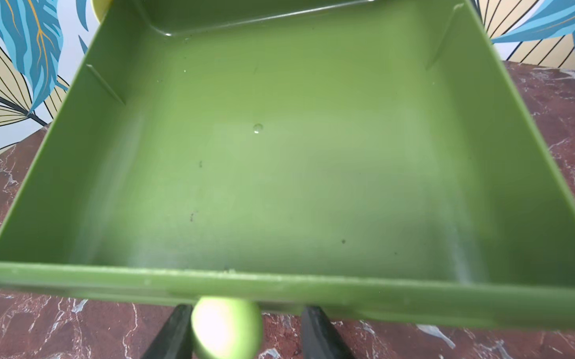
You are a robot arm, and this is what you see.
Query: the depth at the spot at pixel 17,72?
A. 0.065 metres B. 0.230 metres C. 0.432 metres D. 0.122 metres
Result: C.
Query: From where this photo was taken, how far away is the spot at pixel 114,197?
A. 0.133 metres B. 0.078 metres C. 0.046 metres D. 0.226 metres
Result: A.
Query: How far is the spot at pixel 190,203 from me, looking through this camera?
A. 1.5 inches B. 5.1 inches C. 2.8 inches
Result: B.
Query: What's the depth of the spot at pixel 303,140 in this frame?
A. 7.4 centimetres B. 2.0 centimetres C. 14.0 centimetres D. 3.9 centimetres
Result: C.
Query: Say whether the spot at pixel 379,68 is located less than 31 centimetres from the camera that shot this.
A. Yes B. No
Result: A.
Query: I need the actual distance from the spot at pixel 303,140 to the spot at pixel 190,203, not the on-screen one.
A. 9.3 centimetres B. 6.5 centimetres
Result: B.
